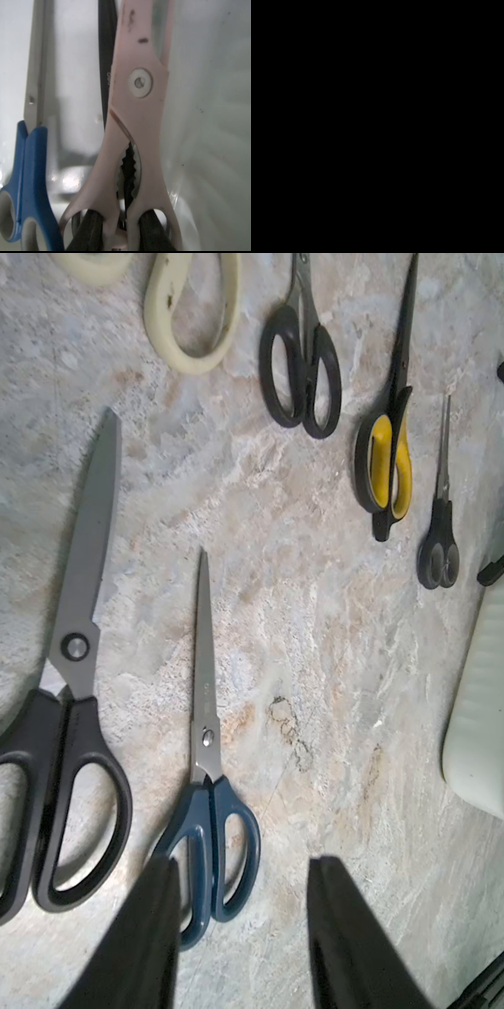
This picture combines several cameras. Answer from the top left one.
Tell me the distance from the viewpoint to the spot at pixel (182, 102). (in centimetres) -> approximately 8.9cm
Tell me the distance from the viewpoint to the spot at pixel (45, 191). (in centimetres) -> approximately 6.8cm
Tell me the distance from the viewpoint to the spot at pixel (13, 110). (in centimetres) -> approximately 8.5cm
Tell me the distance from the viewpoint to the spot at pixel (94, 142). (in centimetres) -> approximately 9.6cm
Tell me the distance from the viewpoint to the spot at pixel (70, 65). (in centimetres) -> approximately 8.1cm
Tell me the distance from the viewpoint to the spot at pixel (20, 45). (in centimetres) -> approximately 7.6cm
